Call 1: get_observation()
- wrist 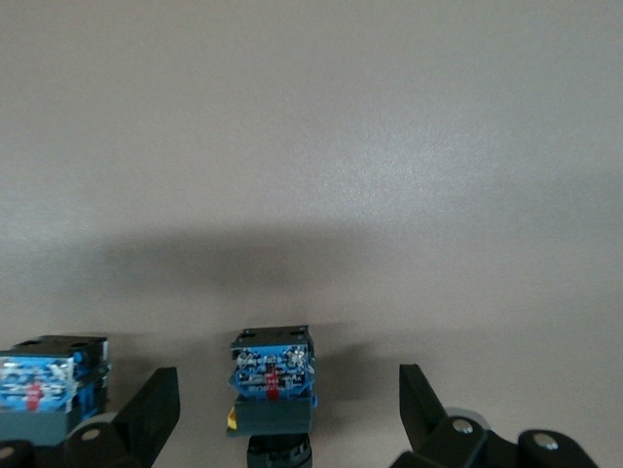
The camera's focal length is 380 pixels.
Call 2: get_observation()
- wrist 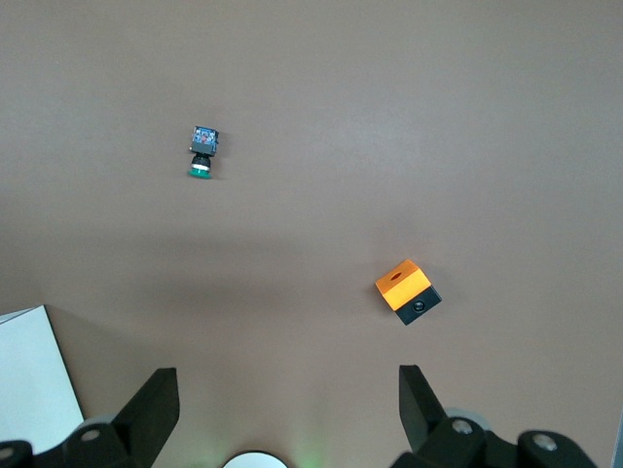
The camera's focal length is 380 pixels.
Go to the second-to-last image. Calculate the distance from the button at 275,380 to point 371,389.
0.053 metres.
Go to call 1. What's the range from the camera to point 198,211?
0.184 metres.
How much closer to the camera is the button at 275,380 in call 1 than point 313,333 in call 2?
0.516 metres.
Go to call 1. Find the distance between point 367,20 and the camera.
0.178 metres.
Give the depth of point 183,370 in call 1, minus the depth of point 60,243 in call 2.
-0.464 metres.
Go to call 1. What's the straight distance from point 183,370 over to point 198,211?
0.080 metres.
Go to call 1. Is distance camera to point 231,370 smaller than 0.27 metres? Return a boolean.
True
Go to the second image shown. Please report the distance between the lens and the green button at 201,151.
0.603 metres.
